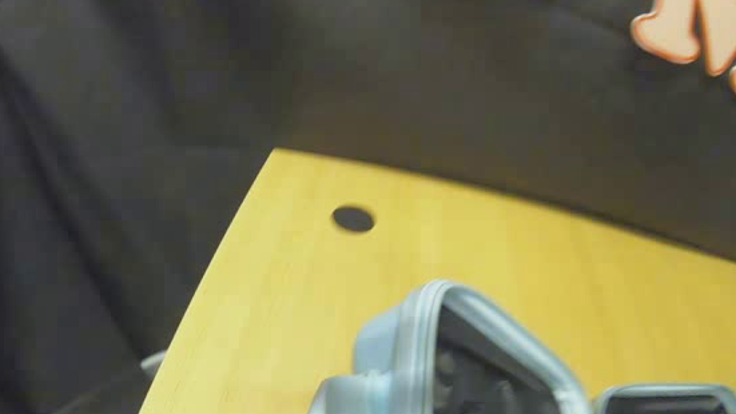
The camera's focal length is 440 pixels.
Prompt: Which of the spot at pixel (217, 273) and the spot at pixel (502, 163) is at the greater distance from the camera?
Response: The spot at pixel (502, 163)

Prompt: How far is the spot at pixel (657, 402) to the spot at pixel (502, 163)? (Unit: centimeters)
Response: 39.1 cm

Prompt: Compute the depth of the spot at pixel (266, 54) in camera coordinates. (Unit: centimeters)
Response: 47.8 cm

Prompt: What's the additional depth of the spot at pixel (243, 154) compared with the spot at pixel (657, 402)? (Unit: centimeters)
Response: 29.6 cm

